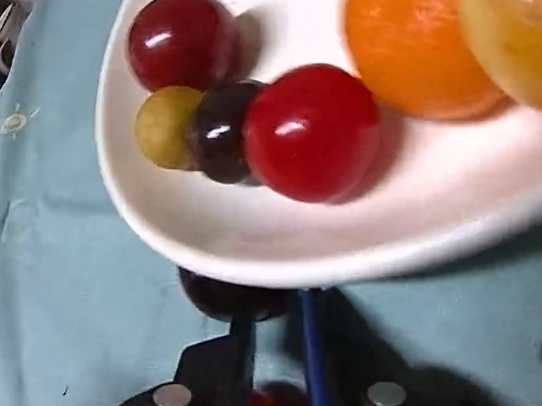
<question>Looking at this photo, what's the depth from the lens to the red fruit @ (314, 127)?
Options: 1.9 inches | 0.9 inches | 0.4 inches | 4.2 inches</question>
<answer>4.2 inches</answer>
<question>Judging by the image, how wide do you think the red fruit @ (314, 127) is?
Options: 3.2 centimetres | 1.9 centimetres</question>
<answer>3.2 centimetres</answer>
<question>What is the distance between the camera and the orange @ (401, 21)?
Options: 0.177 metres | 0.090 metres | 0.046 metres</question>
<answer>0.090 metres</answer>
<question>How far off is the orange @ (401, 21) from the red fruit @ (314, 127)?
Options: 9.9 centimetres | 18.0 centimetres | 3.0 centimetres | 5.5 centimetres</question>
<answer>3.0 centimetres</answer>
